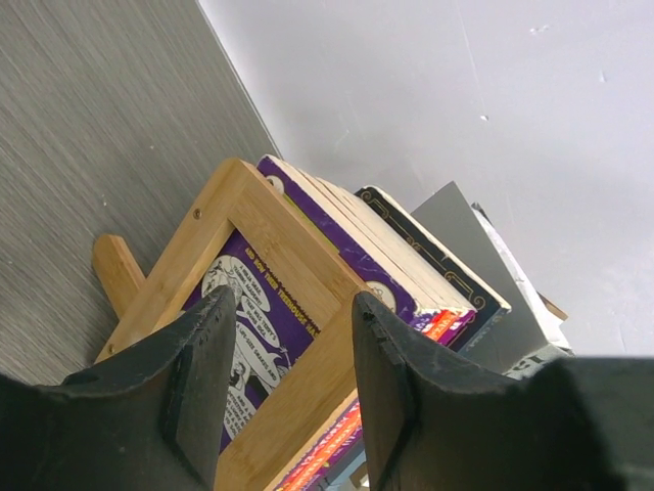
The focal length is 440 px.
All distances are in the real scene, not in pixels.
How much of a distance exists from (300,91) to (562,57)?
0.260m

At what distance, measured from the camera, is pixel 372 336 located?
0.104 m

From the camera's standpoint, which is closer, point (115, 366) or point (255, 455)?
point (115, 366)

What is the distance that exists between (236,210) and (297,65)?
0.977 ft

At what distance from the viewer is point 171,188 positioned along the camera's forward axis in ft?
1.296

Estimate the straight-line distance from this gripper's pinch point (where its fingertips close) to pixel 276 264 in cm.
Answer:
7.9

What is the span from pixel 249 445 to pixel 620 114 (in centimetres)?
43.0

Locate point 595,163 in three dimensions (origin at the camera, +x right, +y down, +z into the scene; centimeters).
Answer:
(26.7, -8.2, 45.5)

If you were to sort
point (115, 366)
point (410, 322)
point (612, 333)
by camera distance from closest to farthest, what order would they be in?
point (115, 366)
point (410, 322)
point (612, 333)

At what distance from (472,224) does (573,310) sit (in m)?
0.328

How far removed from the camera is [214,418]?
108 millimetres

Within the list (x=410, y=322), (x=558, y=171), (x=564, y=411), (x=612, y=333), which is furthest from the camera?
(x=612, y=333)

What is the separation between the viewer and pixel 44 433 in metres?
0.042

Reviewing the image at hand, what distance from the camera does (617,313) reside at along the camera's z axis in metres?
0.565

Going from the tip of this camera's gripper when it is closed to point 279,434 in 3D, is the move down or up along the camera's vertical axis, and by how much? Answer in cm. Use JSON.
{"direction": "down", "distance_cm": 7.0}

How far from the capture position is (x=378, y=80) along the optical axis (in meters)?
0.469

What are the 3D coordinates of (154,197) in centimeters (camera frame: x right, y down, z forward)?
(-15.2, -4.2, 37.9)

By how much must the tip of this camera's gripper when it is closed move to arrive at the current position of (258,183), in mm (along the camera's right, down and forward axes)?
(-26, -53, 93)

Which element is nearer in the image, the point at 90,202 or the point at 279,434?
the point at 279,434

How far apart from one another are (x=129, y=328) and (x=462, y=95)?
37.7 cm

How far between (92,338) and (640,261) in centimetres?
56.1

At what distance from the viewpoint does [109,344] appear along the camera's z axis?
11.58 inches

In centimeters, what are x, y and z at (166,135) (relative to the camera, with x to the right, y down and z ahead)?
(-14.9, -10.1, 39.7)

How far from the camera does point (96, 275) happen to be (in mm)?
325

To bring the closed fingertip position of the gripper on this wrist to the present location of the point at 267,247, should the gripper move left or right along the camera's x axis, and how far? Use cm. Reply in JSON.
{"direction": "left", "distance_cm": 2.0}

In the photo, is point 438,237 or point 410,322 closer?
point 410,322

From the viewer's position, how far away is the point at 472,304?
266mm
